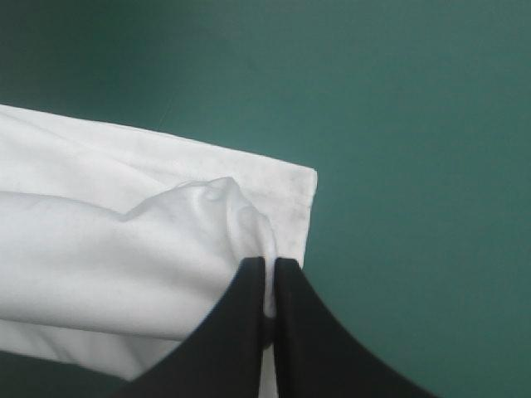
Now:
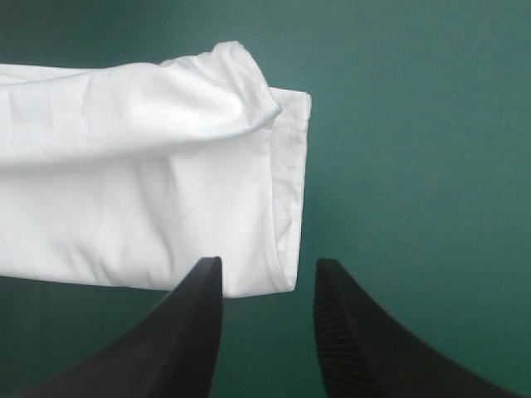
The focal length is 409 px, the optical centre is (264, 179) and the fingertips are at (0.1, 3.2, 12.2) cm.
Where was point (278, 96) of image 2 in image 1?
[284, 170]
